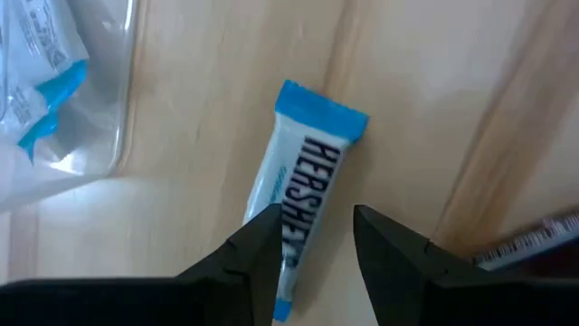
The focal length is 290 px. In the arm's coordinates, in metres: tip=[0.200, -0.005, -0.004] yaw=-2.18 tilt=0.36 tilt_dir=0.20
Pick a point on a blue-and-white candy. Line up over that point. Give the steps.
Blue-and-white candy: at (308, 185)
Where the gripper would land: (319, 216)
Offset right in the image ≈ -0.004 m
Offset up in the image ≈ 0.012 m
Image right, in the arm's axes = (cos(yaw), sin(yaw)) = (cos(-2.18), sin(-2.18)) = (-0.572, -0.820)
Image up, in the arm's axes = (-sin(yaw), cos(yaw)) = (0.820, -0.572)
Move = offset right × image right + offset up × image up = -0.004 × (-0.572, -0.820) + 0.012 × (0.820, -0.572) = (0.012, -0.004) m
New position = tip + move = (0.200, -0.005) + (0.012, -0.004) = (0.212, -0.009) m
Length of the move = √(0.012² + (-0.004)²) = 0.013 m
Lined up before the move (within 0.02 m)? 0.013 < 0.02, so yes
